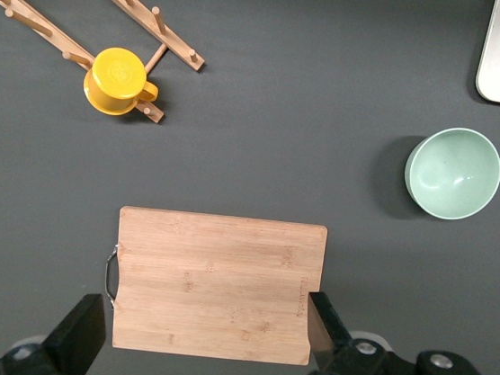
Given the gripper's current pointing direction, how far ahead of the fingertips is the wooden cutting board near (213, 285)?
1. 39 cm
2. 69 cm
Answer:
1.
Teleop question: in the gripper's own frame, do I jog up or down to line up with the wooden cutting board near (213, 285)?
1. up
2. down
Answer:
2.
